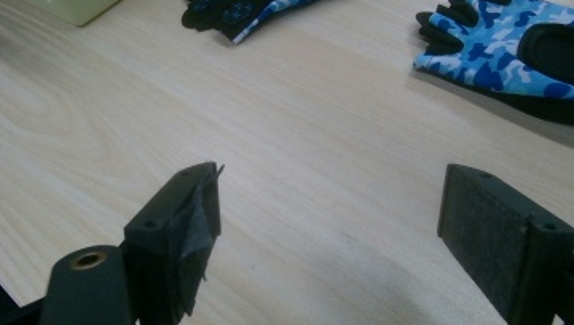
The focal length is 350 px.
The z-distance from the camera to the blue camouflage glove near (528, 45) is 16.7 centimeters.
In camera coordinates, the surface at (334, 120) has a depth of 17.0 centimeters.
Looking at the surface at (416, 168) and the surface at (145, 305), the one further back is the surface at (416, 168).
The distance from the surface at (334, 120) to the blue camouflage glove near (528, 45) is 10.4 centimeters.
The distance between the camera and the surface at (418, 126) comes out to 16.3 centimeters.
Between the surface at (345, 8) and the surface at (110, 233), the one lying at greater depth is the surface at (345, 8).
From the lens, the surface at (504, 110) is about 16.3 centimeters away.
